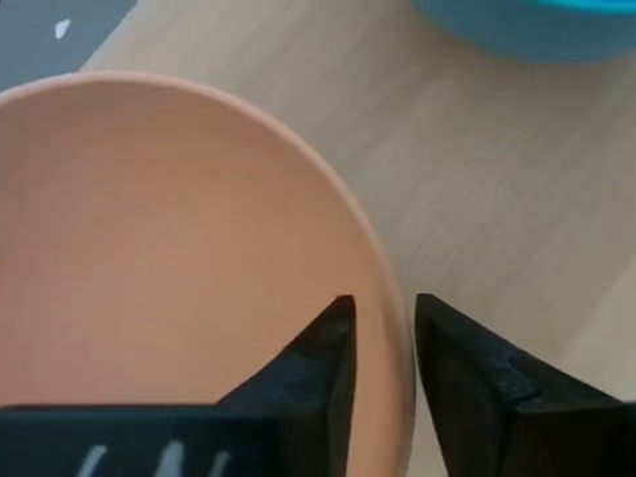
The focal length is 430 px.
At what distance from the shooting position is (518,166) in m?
0.161

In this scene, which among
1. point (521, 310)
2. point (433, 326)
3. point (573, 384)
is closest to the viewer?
point (573, 384)

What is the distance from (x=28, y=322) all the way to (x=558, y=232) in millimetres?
213

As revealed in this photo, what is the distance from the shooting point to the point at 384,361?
0.335 feet

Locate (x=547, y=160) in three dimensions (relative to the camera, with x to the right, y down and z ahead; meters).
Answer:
(0.089, -0.030, 0.160)

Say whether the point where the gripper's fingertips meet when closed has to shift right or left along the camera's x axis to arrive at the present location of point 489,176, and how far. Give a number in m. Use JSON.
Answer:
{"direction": "right", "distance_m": 0.048}

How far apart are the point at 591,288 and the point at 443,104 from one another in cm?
11.4

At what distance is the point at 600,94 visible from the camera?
15.9 centimetres

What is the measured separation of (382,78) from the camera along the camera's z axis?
171 mm

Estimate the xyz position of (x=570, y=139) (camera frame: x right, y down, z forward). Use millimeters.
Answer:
(98, -39, 159)

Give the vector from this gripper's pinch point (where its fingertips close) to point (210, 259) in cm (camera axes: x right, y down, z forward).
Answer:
(-5.1, -1.4, 2.5)

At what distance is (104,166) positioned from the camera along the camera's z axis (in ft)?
0.406

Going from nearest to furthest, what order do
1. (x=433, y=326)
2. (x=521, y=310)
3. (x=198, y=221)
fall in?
(x=433, y=326) < (x=198, y=221) < (x=521, y=310)

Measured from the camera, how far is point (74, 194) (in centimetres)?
12.7

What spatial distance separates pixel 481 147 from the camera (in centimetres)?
16.3

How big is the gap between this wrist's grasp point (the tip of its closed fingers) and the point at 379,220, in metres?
0.064

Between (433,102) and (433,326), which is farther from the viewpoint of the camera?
(433,102)

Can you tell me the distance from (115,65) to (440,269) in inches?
6.23

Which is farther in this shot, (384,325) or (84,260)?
(84,260)

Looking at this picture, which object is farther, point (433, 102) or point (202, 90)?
point (433, 102)

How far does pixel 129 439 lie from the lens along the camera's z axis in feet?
0.116

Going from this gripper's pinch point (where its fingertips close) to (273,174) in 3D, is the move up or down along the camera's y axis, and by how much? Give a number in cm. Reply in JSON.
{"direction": "up", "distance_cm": 3.7}

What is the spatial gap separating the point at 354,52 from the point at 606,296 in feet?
0.526

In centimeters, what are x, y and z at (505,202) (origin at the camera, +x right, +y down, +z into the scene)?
(7.2, -1.4, 16.0)

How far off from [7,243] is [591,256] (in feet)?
0.750

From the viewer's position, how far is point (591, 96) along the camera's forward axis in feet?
0.522
